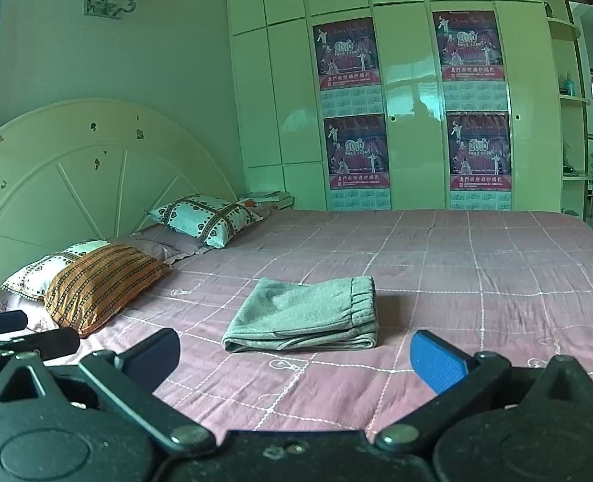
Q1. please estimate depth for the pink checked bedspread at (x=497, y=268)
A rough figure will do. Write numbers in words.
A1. Eighty-nine centimetres.

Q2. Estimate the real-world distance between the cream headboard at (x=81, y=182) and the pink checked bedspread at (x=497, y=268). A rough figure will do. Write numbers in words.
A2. One hundred fifty-five centimetres.

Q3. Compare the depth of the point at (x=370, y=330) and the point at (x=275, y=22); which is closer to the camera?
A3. The point at (x=370, y=330).

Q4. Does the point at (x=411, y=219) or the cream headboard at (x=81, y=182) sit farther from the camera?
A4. The point at (x=411, y=219).

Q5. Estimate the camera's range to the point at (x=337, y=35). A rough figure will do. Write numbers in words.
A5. Two hundred centimetres.

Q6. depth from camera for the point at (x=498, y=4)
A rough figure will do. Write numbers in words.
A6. One hundred fifty-four centimetres.

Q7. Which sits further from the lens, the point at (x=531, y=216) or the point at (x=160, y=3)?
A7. The point at (x=160, y=3).

